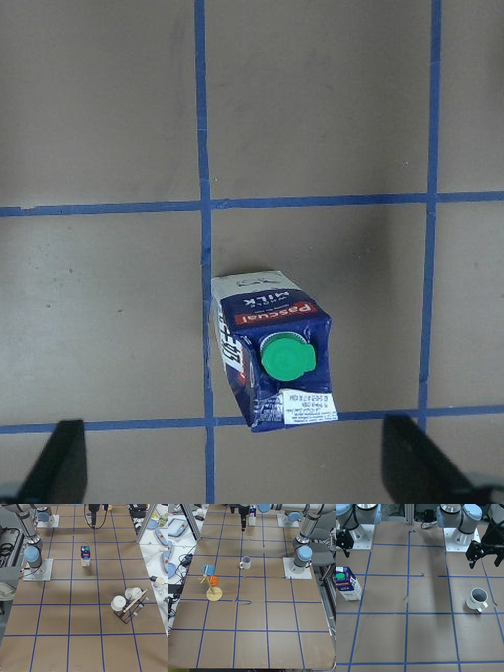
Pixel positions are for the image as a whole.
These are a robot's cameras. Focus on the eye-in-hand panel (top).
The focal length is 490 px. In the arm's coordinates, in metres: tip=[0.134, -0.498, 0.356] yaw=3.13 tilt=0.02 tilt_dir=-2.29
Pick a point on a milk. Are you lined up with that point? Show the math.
Milk: pixel (276, 352)
Going straight down, the gripper lands at: (203, 280)
Gap right in the image ≈ 0.044 m
Gap up in the image ≈ -0.022 m
Image right, in the arm's axes = (cos(yaw), sin(yaw)) = (cos(3.13), sin(3.13)) = (-1.000, 0.012)
Image up, in the arm's axes = (-sin(yaw), cos(yaw)) = (-0.012, -1.000)
Move = gap right × image right + gap up × image up = 0.044 × (-1.000, 0.012) + (-0.022) × (-0.012, -1.000) = (-0.044, 0.023) m
New position = tip + move = (0.134, -0.498) + (-0.044, 0.023) = (0.090, -0.475) m
Distance to move = √((-0.044)² + 0.023²) = 0.050 m
Lined up (within 0.02 m)? 0.050 ≥ 0.02, so no
